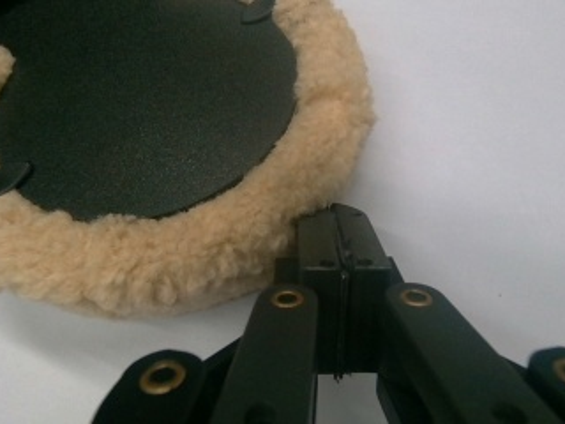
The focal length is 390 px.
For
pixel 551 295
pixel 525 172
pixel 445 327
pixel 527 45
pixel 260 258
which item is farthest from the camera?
pixel 527 45

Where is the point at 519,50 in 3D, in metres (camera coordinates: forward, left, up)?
(0.179, -0.114, 0.078)

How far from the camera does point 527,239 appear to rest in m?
0.136

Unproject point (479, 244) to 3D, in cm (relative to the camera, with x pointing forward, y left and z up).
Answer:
(13.6, -7.1, -1.2)

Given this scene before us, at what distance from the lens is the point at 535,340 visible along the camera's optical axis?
12.1cm

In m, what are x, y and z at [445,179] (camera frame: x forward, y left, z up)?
(0.149, -0.065, 0.013)

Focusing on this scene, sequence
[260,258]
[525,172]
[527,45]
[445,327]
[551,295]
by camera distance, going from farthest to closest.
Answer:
1. [527,45]
2. [525,172]
3. [551,295]
4. [260,258]
5. [445,327]

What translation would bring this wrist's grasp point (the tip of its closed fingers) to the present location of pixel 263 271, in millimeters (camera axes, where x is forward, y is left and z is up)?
(-8, 18, -9)

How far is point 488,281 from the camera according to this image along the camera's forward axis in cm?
13.0

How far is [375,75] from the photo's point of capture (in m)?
0.175

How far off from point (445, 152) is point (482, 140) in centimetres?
1.8

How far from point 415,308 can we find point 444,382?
0.018 metres

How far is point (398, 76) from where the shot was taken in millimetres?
174

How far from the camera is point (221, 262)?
9.8 centimetres

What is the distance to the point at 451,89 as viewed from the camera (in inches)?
6.68

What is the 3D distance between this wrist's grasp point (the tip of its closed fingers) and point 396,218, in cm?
4.3

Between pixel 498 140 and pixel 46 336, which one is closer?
pixel 46 336

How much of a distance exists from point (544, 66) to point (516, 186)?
7.2cm

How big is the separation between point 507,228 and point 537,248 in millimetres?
12

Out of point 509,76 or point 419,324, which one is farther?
point 509,76

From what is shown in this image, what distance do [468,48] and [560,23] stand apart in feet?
0.175

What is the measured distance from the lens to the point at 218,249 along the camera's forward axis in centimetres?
9.8

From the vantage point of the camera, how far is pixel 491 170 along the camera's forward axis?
150 mm

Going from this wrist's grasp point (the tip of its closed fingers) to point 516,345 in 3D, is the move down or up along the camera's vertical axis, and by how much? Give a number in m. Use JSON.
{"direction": "down", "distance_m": 0.037}

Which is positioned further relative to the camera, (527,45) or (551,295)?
(527,45)

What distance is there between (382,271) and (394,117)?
106 millimetres

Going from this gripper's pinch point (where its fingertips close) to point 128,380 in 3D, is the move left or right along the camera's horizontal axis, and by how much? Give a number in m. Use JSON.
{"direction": "left", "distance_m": 0.035}
